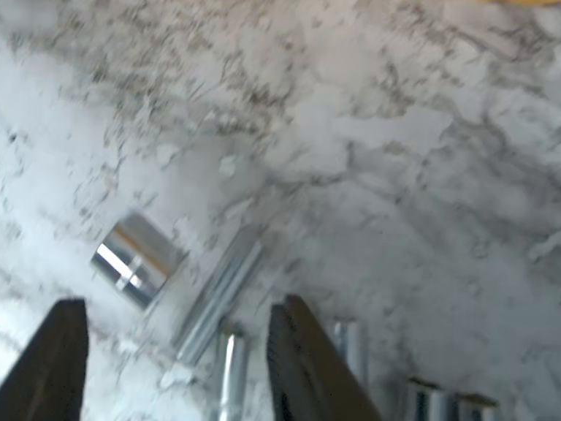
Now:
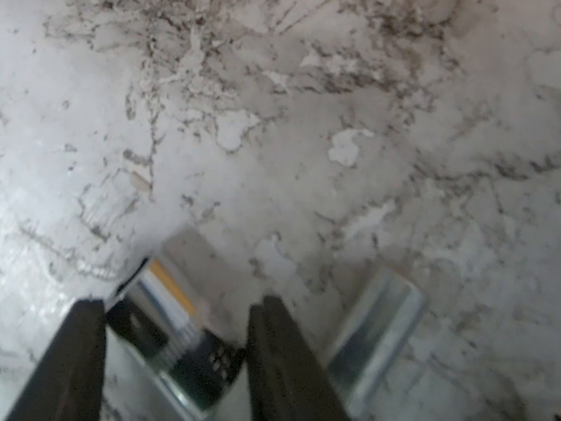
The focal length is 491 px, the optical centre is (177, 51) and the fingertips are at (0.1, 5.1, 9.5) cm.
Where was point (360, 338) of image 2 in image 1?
[227, 274]
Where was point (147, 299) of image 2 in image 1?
[112, 251]
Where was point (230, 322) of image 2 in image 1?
[158, 265]
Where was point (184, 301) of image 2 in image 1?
[133, 252]
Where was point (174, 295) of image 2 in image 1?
[128, 249]
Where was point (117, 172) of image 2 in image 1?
[97, 177]
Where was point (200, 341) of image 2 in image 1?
[140, 270]
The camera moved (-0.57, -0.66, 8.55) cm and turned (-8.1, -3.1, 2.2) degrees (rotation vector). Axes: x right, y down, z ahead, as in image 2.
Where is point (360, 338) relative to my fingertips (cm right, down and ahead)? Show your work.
Match in image 1: (227, 274)
Lens distortion: small
Corrected for the turn = (227, 274) rotated by (8.1, 3.1, -2.2) degrees = (258, 194)
Shift in y = 194 - 338 = -144 px
Pixels from centre = 194 - 51 = 143 px
Depth = (focal length × move down - pixels from centre × move ahead) / shift = (491 × (-0.66) - 143 × 8.55) / (-144) = (-324.06 - 1222.65) / (-144) = -1546.71 / (-144) = 10.7 cm
Right of the camera ≈ 4.0 cm
Down from the camera ≈ 5.9 cm
Offset = (right, down, depth) - fingertips = (4.0, 5.9, 10.7) - (0.1, 5.1, 9.5) = (3.9, 0.8, 1.2) cm
Would closing now pinch that exact spot? maybe
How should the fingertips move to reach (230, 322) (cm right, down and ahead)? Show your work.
Match in image 1: (158, 265)
Lens distortion: small
Corrected for the turn = (158, 265) rotated by (8.1, 3.1, -2.2) degrees = (191, 187)
Shift in y = 187 - 322 = -135 px
Pixels from centre = 187 - 51 = 136 px
Depth = (focal length × move down - pixels from centre × move ahead) / shift = (491 × (-0.66) - 136 × 8.55) / (-135) = (-324.06 - 1162.8) / (-135) = -1486.86 / (-135) = 11.0 cm
Right of the camera ≈ 1.2 cm
Down from the camera ≈ 5.7 cm
Offset = (right, down, depth) - fingertips = (1.2, 5.7, 11.0) - (0.1, 5.1, 9.5) = (1.1, 0.6, 1.5) cm
Would closing now pinch that exact spot? maybe
